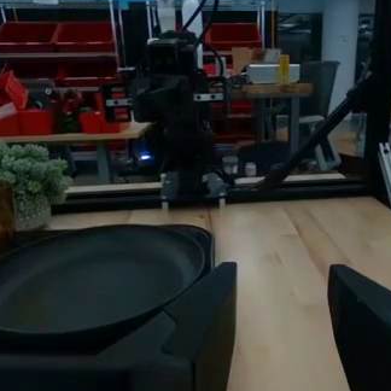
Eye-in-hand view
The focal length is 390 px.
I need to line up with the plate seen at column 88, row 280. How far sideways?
left: 8.3 inches
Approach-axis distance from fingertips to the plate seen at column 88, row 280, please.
12.6 inches
